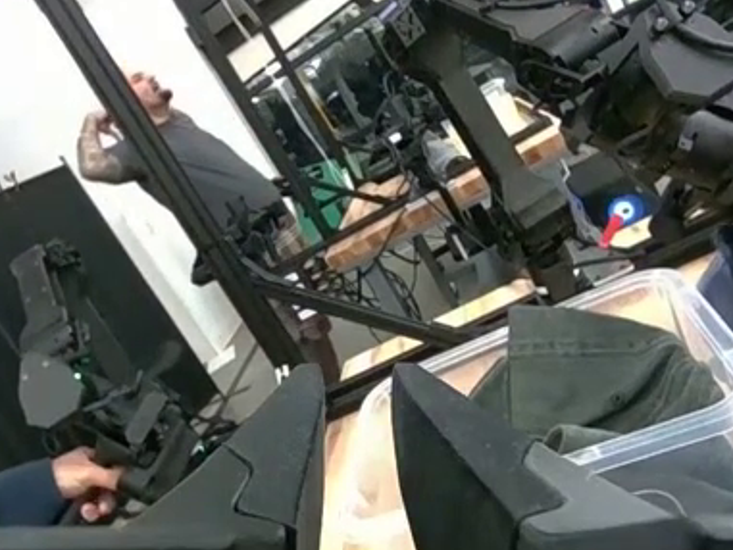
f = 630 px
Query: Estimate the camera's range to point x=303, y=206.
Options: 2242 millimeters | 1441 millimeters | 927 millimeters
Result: 2242 millimeters
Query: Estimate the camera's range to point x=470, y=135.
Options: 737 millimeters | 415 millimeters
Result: 737 millimeters
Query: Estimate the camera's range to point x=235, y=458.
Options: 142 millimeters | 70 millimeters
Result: 70 millimeters
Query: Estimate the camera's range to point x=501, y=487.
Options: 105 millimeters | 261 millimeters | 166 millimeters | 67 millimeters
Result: 67 millimeters
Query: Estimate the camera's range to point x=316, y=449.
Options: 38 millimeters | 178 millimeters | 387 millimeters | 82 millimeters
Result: 82 millimeters
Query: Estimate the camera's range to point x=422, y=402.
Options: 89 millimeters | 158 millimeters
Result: 89 millimeters
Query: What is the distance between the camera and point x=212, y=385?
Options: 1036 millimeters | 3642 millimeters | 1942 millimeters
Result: 3642 millimeters
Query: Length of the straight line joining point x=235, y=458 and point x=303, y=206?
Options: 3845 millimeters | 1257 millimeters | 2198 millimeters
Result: 2198 millimeters
